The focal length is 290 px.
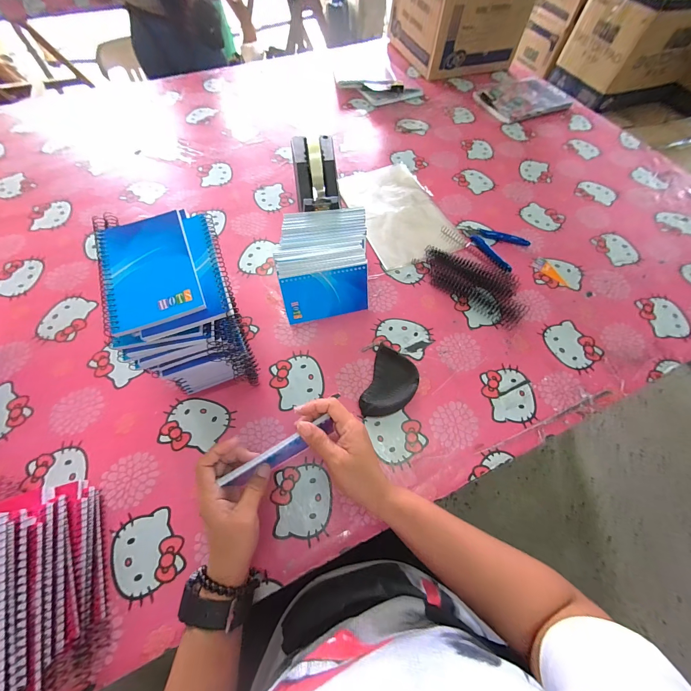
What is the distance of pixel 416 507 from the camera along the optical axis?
0.294 m

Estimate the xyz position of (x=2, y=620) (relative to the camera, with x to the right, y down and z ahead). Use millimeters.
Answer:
(-266, 213, 226)

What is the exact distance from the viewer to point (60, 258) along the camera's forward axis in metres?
0.513

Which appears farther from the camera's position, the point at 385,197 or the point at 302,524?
the point at 385,197

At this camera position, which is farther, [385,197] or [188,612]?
[385,197]

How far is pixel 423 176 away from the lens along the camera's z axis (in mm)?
640

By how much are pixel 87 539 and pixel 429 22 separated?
125.1 centimetres

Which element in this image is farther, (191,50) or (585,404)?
(191,50)

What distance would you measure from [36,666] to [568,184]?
41.03 inches

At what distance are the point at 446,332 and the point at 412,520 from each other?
10.98 inches

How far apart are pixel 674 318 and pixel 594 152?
18.47 inches

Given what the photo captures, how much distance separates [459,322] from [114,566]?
1.799ft

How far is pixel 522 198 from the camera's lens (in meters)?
0.612

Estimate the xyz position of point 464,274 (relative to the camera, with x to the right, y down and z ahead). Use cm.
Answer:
(20.7, -12.4, 50.8)

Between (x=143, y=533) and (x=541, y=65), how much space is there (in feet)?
8.182

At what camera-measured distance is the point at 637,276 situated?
0.522 m

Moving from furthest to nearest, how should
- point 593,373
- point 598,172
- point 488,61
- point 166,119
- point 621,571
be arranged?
point 621,571
point 488,61
point 166,119
point 598,172
point 593,373

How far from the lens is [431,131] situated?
2.388ft

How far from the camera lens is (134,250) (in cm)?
29.5

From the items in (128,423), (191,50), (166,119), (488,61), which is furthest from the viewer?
(191,50)

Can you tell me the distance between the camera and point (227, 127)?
72.4cm

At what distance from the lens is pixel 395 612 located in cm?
28.8

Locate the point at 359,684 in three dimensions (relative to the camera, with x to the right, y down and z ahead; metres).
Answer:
(0.009, 0.231, 0.199)
